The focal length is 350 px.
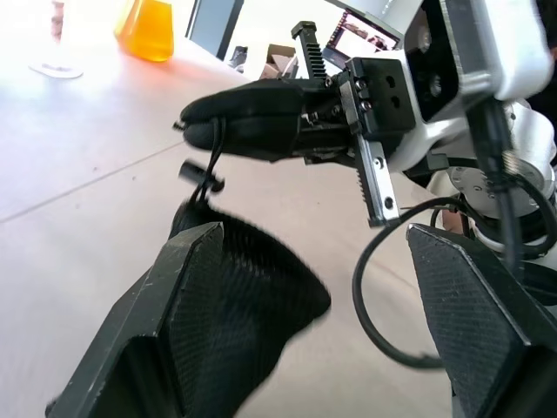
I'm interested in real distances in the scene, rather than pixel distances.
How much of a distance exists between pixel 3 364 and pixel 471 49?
0.268m

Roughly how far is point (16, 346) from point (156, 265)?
181mm

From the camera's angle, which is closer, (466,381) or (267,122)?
(466,381)

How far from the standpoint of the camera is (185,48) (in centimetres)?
66.8

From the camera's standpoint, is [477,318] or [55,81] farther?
[55,81]

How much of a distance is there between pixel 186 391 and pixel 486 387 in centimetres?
5.7

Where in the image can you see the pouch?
[244, 287]

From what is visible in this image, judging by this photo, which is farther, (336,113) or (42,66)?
(42,66)

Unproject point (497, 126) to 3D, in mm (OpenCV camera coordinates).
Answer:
(87, -33, 137)

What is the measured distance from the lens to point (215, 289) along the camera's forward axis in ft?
0.288

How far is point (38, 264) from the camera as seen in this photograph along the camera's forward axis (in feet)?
0.761

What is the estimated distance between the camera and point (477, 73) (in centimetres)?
12.5

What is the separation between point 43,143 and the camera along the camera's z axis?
31.6cm

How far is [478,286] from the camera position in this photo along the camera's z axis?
68 mm

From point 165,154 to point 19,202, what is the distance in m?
0.155

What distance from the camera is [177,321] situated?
64 millimetres

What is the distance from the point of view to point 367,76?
0.157 meters

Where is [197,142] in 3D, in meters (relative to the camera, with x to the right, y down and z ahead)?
(-0.038, -0.031, 0.160)
